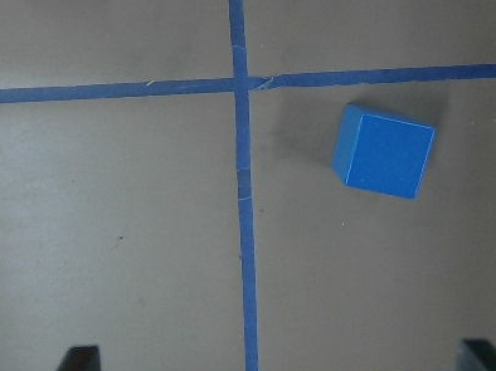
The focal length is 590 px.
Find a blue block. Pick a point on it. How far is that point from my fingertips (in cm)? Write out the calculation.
Where the fingertips would meet: at (274, 355), depth ≈ 16.0 cm
Blue block: at (384, 151), depth ≈ 37.4 cm
Forward = object depth - fingertip depth = 37.4 - 16.0 = 21.4 cm
Right of the fingertips ≈ 8.6 cm
Down from the fingertips ≈ -5.3 cm
Distance = √(forward² + right² + down²) = √(21.4² + 8.6² + (-5.3)²) = 23.7 cm
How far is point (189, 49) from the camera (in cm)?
40.7
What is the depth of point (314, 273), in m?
0.441
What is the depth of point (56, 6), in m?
0.400
